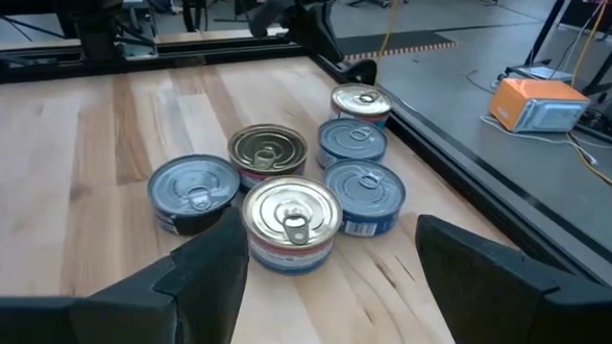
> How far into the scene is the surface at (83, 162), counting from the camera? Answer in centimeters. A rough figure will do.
Approx. 38 centimeters
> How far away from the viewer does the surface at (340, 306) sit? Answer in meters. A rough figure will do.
Approx. 0.27 meters
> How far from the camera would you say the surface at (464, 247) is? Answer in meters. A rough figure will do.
Approx. 0.08 meters
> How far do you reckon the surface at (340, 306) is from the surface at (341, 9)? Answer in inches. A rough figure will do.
Approx. 177 inches
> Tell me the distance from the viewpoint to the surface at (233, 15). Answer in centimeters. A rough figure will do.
Approx. 346 centimeters
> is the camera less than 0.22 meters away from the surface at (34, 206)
No
